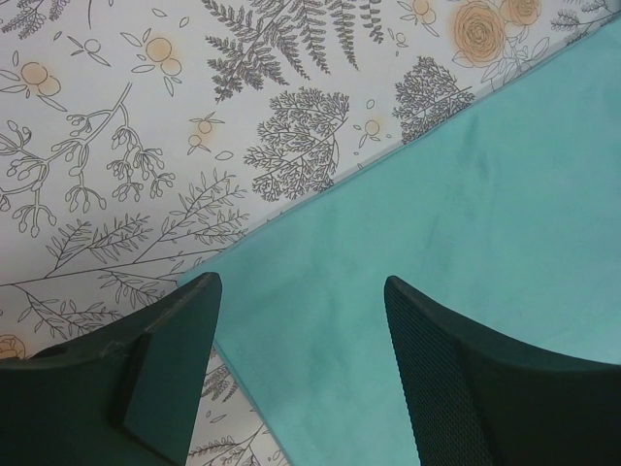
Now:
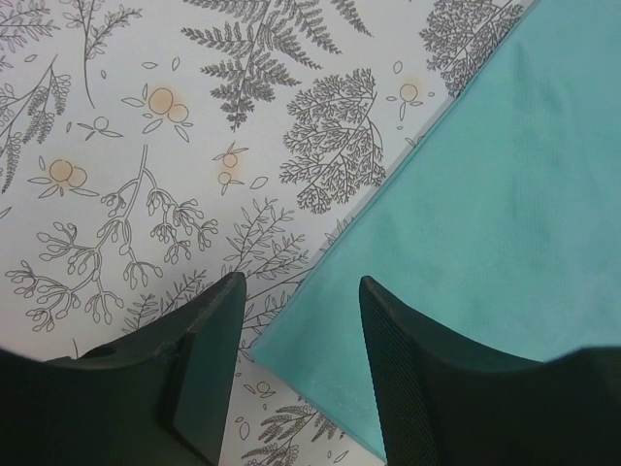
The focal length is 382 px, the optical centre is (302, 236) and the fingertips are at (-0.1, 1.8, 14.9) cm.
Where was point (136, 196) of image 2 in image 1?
[104, 126]
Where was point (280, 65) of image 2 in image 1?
[276, 63]
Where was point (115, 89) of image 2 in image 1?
[118, 20]
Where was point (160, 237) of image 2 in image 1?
[115, 172]
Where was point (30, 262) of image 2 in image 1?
out of view
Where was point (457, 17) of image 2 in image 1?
[426, 84]
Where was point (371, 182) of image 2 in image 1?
[319, 189]
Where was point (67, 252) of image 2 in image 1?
[13, 154]
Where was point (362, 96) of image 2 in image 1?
[335, 116]
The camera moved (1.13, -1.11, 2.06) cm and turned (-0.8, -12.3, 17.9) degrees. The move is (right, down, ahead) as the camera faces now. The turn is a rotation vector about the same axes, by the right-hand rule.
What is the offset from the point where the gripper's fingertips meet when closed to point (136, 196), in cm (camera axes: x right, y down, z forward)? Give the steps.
Match in image 1: (104, 126)
Lens distortion: small
With the camera's turn undone = (104, 126) rotated by (0.8, 12.3, -17.9) degrees = (175, 179)
Parallax in x = 175 - 136 = 39 px
Pixels from centre = 175 - 302 = -127 px
Depth = (focal length * move right - pixels from centre * move ahead) / parallax = (382 * 1.13 - (-127) * 2.06) / 39 = (431.66 - (-261.62)) / 39 = 693.28 / 39 = 17.8 cm
Right of the camera = (x - centre x) * depth / focal length = (136 - 302) * 17.8 / 382 = -7.7 cm
Down from the camera = (y - centre y) * depth / focal length = (196 - 236) * 17.8 / 382 = -1.9 cm
From the fingertips = (right, down, depth) - fingertips = (-7.7, -1.9, 17.8) - (-0.1, 1.8, 14.9) = (-7.6, -3.7, 2.9) cm
Is that point where the fingertips would close? no
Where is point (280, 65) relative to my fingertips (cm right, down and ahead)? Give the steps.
Match in image 1: (276, 63)
Lens distortion: small
With the camera's turn undone = (276, 63) rotated by (0.8, 12.3, -17.9) degrees = (304, 61)
Parallax in x = 304 - 280 = 24 px
Pixels from centre = 304 - 302 = 2 px
Depth = (focal length * move right - pixels from centre * move ahead) / parallax = (382 * 1.13 - 2 * 2.06) / 24 = (431.66 - 4.12) / 24 = 427.54 / 24 = 17.8 cm
Right of the camera = (x - centre x) * depth / focal length = (280 - 302) * 17.8 / 382 = -1.0 cm
Down from the camera = (y - centre y) * depth / focal length = (65 - 236) * 17.8 / 382 = -8.0 cm
From the fingertips = (right, down, depth) - fingertips = (-1.0, -8.0, 17.8) - (-0.1, 1.8, 14.9) = (-0.9, -9.8, 2.9) cm
Is that point where the fingertips would close? no
